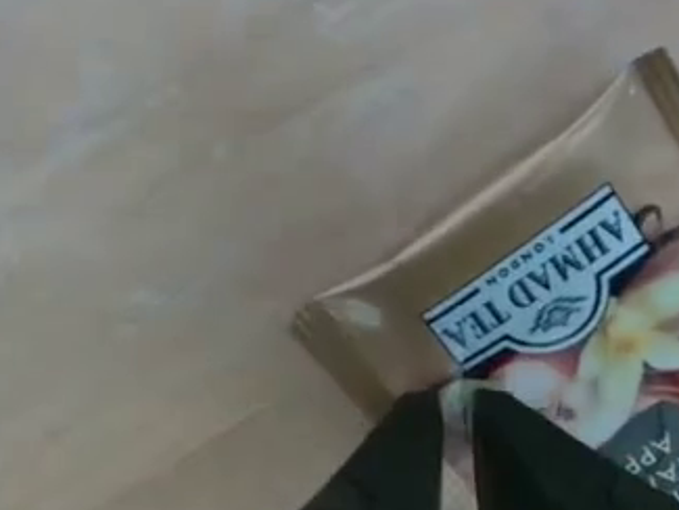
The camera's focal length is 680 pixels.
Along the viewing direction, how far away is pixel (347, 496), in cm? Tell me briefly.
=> About 6.7 cm.
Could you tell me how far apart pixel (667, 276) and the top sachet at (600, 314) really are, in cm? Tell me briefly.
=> Just about 1.3 cm.
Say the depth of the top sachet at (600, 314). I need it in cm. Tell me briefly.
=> Roughly 11.4 cm.
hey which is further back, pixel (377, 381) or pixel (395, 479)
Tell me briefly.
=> It's pixel (377, 381).
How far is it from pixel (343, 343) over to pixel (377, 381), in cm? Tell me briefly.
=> That's roughly 0.9 cm.
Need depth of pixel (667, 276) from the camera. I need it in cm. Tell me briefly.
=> I'd say 11.3 cm.
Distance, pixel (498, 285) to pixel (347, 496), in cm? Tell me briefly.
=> ~5.4 cm
